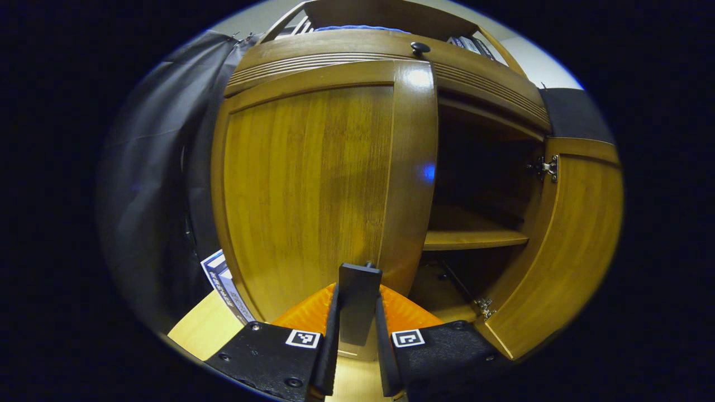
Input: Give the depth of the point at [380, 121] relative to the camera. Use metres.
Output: Maybe 0.124 m.
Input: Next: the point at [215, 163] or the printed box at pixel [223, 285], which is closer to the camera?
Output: The point at [215, 163] is the nearer one.
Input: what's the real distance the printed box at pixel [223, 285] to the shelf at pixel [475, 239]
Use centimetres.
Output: Approximately 47.8 cm.
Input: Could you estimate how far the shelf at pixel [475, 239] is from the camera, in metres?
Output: Roughly 0.232 m from the viewpoint.
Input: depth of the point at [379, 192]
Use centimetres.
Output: Maybe 13.6 cm.
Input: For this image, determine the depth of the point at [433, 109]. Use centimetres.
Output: It's 10.8 cm away.
